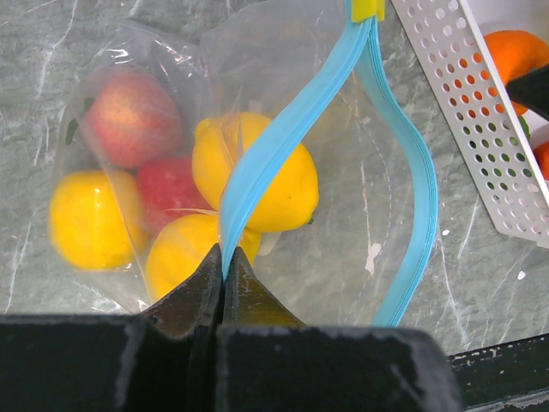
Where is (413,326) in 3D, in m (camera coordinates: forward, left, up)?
(0.392, -0.142, -0.125)

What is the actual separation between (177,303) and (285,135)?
0.060 m

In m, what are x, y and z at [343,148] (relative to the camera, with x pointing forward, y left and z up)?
(0.357, -0.065, 0.054)

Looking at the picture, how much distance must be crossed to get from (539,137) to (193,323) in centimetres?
44.6

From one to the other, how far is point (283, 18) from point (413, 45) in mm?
127

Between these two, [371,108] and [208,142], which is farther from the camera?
[371,108]

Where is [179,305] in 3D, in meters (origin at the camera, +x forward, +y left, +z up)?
(0.084, 0.022, -0.023)

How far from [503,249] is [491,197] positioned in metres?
0.069

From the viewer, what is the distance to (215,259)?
12.1 centimetres

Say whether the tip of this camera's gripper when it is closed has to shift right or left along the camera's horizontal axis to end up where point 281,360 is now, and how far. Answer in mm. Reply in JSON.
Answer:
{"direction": "right", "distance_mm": 19}

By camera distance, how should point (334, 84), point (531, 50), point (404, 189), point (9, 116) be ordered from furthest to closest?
point (404, 189) > point (531, 50) > point (9, 116) > point (334, 84)

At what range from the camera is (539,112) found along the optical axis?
0.288m

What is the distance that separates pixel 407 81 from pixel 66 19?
1.018ft

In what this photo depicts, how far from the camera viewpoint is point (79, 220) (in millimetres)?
241

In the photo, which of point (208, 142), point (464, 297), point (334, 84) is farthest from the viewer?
point (464, 297)

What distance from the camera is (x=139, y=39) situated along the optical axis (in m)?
0.305

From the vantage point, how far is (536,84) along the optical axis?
0.939 feet

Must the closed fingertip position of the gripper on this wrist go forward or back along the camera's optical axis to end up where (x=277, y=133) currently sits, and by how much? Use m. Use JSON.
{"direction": "back", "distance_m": 0.030}

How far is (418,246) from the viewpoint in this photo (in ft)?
0.686

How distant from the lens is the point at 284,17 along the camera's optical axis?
0.333 metres

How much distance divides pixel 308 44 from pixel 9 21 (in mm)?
251

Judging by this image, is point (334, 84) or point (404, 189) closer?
point (334, 84)

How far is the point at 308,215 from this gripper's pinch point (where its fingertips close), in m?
0.093

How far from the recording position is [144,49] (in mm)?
307

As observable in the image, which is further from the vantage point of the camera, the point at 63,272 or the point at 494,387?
the point at 494,387

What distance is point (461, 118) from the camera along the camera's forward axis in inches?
14.20

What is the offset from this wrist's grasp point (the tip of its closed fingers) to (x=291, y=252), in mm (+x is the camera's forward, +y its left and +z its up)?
(205, -33, -26)
